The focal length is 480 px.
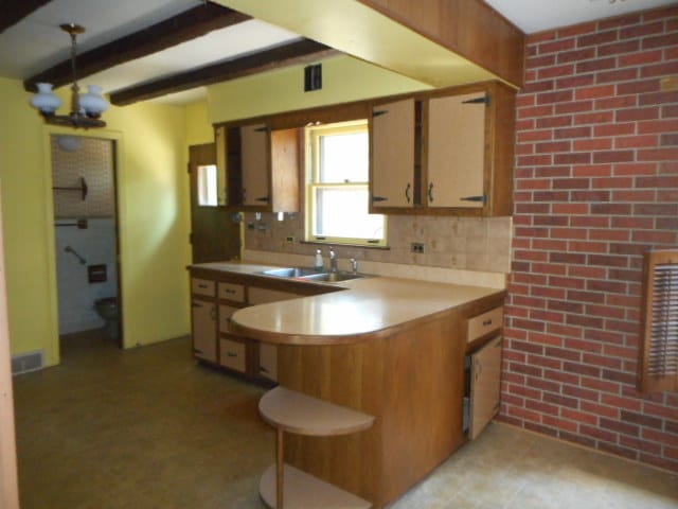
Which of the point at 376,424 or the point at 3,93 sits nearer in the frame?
the point at 376,424

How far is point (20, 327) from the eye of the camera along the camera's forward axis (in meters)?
4.24

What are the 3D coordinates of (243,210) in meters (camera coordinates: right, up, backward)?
(-0.84, 0.39, -4.24)

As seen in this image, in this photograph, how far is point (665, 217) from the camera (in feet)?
8.41

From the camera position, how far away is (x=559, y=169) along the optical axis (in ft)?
9.43

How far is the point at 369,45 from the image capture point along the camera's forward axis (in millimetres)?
2139

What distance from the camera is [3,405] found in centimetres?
78

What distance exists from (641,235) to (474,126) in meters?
1.10

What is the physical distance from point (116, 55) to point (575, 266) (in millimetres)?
3292

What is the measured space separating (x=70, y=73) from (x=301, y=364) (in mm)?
3030

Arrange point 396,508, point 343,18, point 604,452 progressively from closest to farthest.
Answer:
1. point 343,18
2. point 396,508
3. point 604,452

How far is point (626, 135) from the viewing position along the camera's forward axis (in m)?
2.65

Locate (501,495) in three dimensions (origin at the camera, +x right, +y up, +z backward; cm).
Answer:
(81, -120, -240)

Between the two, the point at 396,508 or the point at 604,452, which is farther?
the point at 604,452

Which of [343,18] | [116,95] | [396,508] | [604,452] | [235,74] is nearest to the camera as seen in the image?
[343,18]

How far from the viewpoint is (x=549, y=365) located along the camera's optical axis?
298 cm

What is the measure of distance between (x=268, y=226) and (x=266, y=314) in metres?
2.36

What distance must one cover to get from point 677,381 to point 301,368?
1.89 m

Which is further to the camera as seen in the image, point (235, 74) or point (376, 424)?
point (235, 74)

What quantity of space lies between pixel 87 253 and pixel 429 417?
4.73 metres

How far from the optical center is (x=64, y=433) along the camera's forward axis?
3072mm

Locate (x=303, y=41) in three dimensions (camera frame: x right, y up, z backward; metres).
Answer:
(-0.24, 1.41, -3.21)

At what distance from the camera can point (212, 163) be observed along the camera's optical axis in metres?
5.02
